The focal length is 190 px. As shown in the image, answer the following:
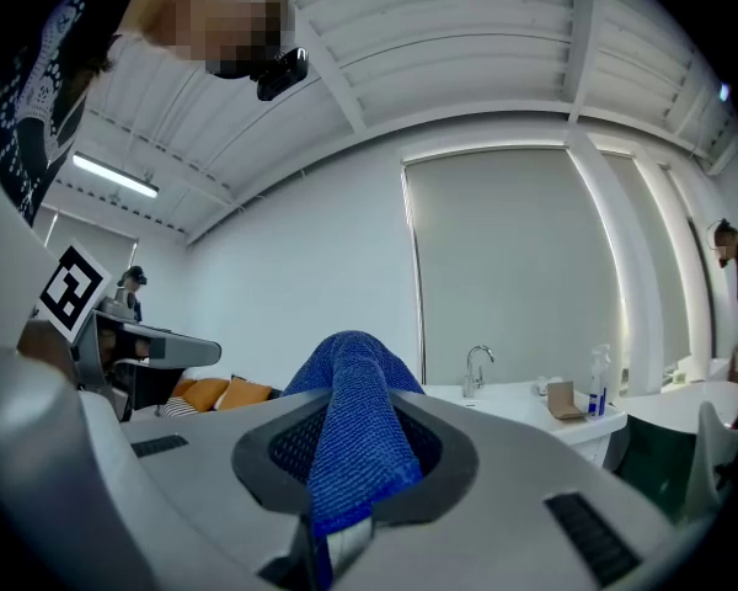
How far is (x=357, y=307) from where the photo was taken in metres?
1.224

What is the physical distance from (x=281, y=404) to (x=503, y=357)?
4.220 feet

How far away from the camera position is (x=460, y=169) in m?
1.295

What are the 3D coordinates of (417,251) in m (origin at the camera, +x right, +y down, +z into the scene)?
(0.353, -0.315, 1.301)

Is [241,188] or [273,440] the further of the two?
[241,188]

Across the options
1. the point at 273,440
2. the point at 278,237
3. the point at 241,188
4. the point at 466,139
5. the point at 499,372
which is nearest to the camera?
the point at 273,440

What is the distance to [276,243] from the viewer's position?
1.682 meters

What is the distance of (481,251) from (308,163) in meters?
1.753

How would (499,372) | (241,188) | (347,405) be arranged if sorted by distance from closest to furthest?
(347,405) → (499,372) → (241,188)

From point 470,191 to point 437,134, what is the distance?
0.588 metres

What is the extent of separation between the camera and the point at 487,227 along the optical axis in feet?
3.779

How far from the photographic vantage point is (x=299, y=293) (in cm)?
144.7

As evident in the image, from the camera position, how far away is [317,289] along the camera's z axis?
1.378 metres

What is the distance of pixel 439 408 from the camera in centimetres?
7.6

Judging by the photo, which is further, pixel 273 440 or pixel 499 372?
pixel 499 372

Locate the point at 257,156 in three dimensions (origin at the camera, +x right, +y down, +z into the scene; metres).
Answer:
(-1.188, -1.509, 1.525)

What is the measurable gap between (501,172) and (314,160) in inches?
66.45

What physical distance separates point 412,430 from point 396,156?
1.773 metres

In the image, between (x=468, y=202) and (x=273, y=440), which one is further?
(x=468, y=202)

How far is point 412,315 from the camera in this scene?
1.080 m

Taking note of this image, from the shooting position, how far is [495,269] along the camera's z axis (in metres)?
1.084

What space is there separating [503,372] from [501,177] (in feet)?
4.714

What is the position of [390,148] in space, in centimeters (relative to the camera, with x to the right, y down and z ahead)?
(20.4, -129.5, 137.7)
